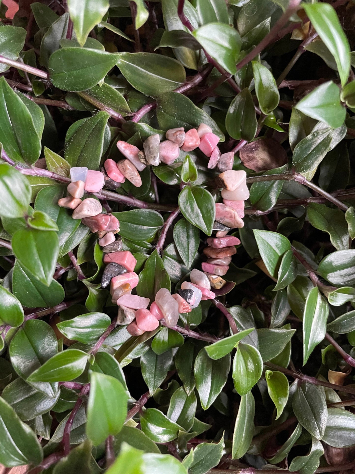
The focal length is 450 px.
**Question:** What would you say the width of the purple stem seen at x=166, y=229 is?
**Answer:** Probably around 0.002 m.

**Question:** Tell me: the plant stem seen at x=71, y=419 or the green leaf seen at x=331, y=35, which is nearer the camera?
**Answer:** It looks like the green leaf is nearer.

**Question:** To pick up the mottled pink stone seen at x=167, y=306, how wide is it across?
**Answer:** I'd estimate 0.007 m.

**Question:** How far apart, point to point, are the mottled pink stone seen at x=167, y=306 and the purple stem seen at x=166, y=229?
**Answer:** Approximately 0.033 m.

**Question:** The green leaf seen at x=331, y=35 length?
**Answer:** About 0.025 m.

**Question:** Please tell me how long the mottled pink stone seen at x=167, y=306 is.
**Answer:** It's about 0.015 m long.

